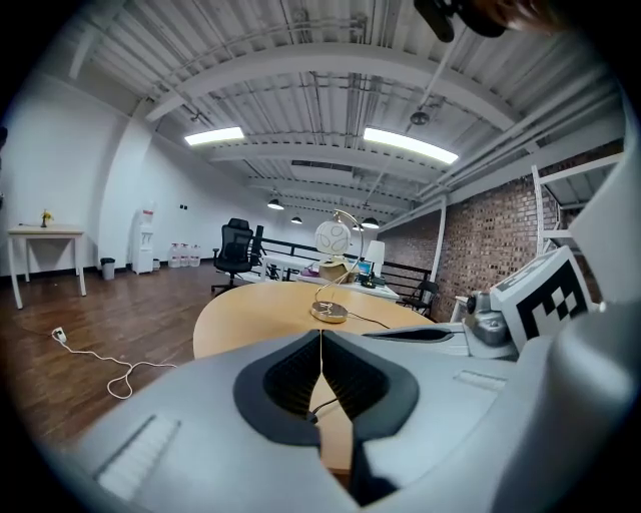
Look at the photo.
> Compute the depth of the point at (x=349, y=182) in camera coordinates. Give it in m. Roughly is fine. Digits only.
3.4
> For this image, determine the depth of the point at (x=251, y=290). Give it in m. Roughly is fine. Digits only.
0.7
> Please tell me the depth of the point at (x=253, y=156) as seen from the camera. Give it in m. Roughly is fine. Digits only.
2.8
